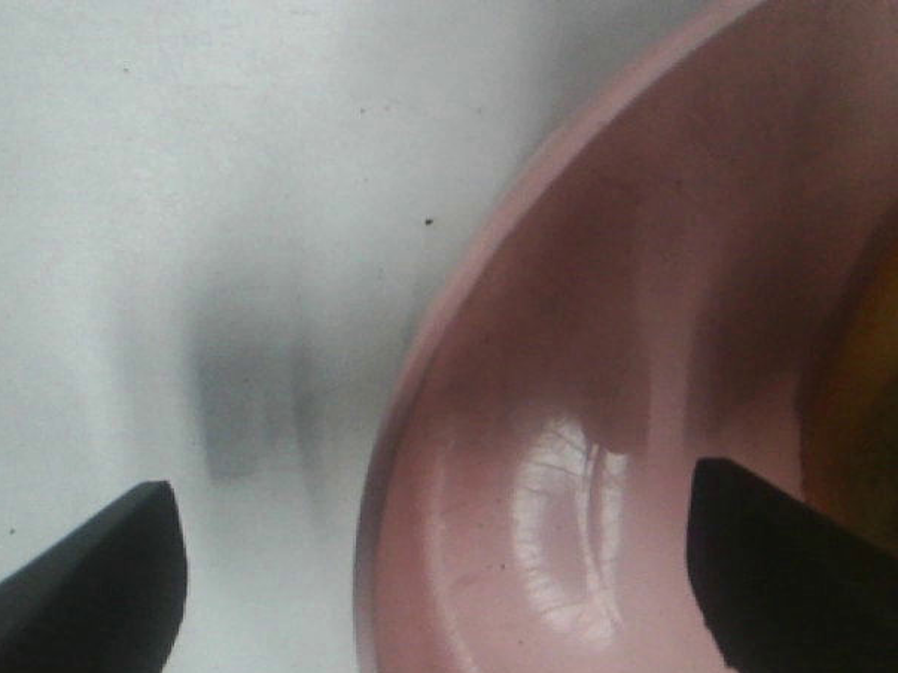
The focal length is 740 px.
Q1. What's the left-right and up-down distance between where the gripper is pointing and the burger at [863, 386] in cm? Reply in plain English.
A1. Shift it 7.4 centimetres to the right and 1.8 centimetres up.

Q2. find the forward offset of the pink plate at [542, 493] from the fingertips along the gripper's axis
[cm] Reply in plain English.
A2. Something like 1.6 centimetres.

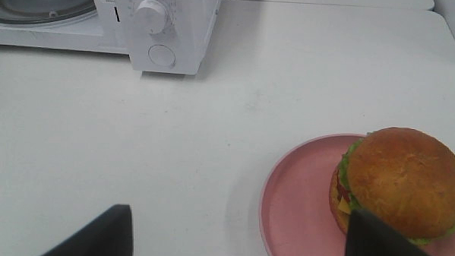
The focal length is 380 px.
Q3. find the forward offset of the burger at [402, 183] from the fingertips along the gripper's axis
[cm] Reply in plain English.
A3. Something like 15.9 centimetres.

